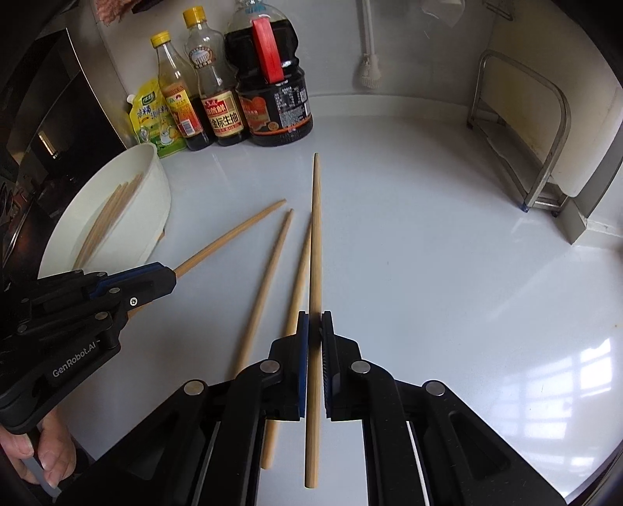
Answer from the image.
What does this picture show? Black grippers hold wooden chopsticks over a glossy pale countertop, with more chopsticks lying loose and in a white bowl, and bottles and a metal rack near the wall.
How far into the scene is the spot at (277, 316), counting from the camera (inches)? Just the number. 7.6
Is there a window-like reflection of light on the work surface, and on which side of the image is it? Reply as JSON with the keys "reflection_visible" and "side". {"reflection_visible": true, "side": "right"}
How far back from the lens is the glossy white countertop @ (447, 280) (inches)? Just the number. 7.4
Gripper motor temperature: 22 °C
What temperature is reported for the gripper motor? The gripper motor temperature is 22 °C.
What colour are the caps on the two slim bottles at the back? The caps are yellow.
